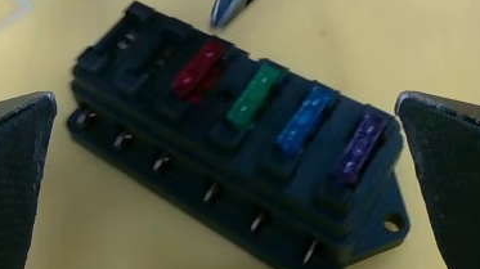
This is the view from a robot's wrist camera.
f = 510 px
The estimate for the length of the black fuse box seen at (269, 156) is 10 centimeters.
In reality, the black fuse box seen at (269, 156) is 5 centimeters wide.
